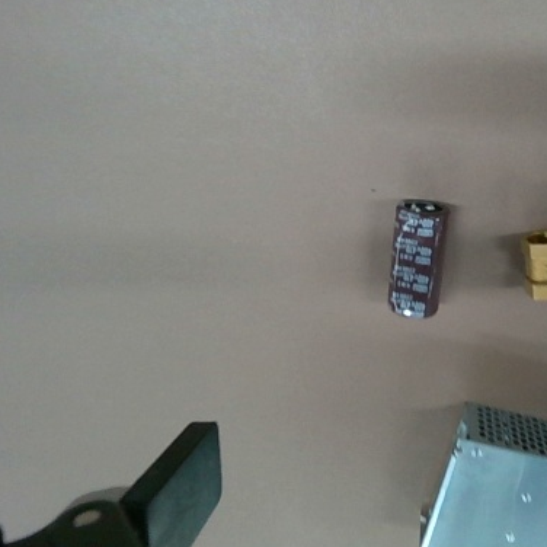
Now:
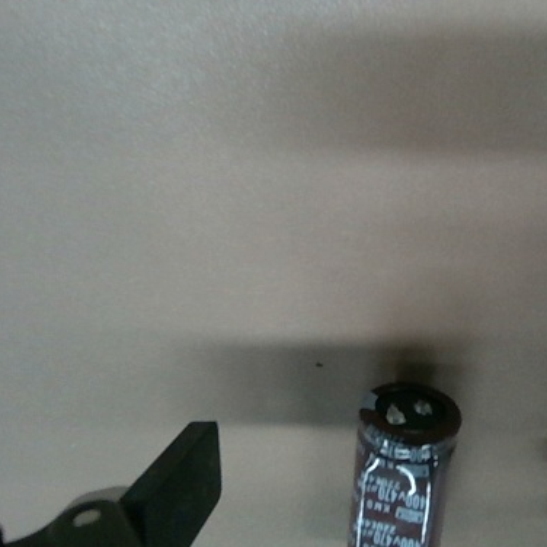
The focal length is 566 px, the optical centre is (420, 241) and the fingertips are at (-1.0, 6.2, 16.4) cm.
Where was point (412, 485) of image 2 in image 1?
[424, 242]
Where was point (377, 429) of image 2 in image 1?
[406, 212]
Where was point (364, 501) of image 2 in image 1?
[398, 254]
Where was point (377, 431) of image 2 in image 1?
[405, 211]
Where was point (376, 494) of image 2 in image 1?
[404, 249]
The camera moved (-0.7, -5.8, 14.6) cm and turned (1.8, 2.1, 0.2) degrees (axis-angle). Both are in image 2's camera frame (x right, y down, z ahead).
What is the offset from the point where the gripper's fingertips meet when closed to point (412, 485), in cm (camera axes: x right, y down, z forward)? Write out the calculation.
In image 1: (424, 242)
Lens distortion: small
Corrected for the turn = (424, 242) rotated by (-1.8, -2.1, -0.2) degrees = (403, 260)
Shift in y = 260 - 485 = -225 px
Pixels from centre = 260 - 241 = 19 px
Depth = (focal length · move down - pixels from centre · move ahead) / shift = (566 · (-5.8) - 19 · 14.6) / (-225) = (-3282.8 - 277.4) / (-225) = -3560.2 / (-225) = 15.8 cm
Right of the camera = (x - centre x) · depth / focal length = (412 - 420) · 15.8 / 566 = -0.2 cm
Down from the camera = (y - centre y) · depth / focal length = (485 - 241) · 15.8 / 566 = 6.8 cm
From the fingertips = (right, down, depth) - fingertips = (-0.2, 6.8, 15.8) - (-1.0, 6.2, 16.4) = (0.8, 0.6, -0.6) cm
Would closing now pinch that exact spot? yes
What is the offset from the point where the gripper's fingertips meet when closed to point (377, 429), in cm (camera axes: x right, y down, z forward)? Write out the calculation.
In image 1: (406, 212)
Lens distortion: small
Corrected for the turn = (406, 212) rotated by (-1.8, -2.1, -0.2) degrees = (385, 230)
Shift in y = 230 - 429 = -199 px
Pixels from centre = 230 - 241 = -11 px
Depth = (focal length · move down - pixels from centre · move ahead) / shift = (566 · (-5.8) - (-11) · 14.6) / (-199) = (-3282.8 - (-160.6)) / (-199) = -3122.2 / (-199) = 15.7 cm
Right of the camera = (x - centre x) · depth / focal length = (377 - 420) · 15.7 / 566 = -1.2 cm
Down from the camera = (y - centre y) · depth / focal length = (429 - 241) · 15.7 / 566 = 5.2 cm
From the fingertips = (right, down, depth) - fingertips = (-1.2, 5.2, 15.7) - (-1.0, 6.2, 16.4) = (-0.2, -1.0, -0.7) cm
Would closing now pinch that exact spot? maybe
